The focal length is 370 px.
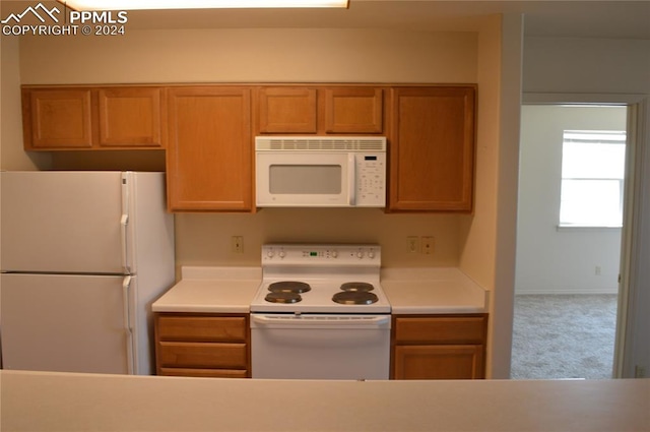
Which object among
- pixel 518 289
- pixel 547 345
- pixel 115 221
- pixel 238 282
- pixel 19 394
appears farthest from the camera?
pixel 518 289

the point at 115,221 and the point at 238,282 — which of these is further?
the point at 238,282

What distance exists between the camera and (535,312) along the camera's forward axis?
4.36 m

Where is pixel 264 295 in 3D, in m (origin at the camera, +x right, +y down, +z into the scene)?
(-0.37, 0.49, 2.26)

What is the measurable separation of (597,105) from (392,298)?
187 centimetres

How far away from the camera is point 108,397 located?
0.75m

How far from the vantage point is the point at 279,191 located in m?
2.27

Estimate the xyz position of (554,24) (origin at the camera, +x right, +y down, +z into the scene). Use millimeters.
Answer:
(1328, -1107, 2141)

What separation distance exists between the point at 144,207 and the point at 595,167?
554 centimetres

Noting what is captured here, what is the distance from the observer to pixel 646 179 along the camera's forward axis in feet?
7.68

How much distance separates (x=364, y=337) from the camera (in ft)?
6.82

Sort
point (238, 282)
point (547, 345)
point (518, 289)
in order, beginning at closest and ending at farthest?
point (238, 282) → point (547, 345) → point (518, 289)

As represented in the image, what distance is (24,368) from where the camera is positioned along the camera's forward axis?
6.97 feet

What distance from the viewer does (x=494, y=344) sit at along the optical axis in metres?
2.10

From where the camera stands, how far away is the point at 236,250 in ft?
8.70

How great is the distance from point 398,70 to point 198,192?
1472 mm

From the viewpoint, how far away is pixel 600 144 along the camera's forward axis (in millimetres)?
4949

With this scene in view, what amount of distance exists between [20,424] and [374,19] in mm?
2296

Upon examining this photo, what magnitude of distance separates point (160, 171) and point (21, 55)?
107 cm

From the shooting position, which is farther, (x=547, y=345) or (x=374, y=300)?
(x=547, y=345)

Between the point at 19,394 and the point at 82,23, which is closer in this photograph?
the point at 19,394

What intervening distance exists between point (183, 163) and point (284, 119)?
27.1 inches

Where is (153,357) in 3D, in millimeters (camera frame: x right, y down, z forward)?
(-1036, 854, 2234)
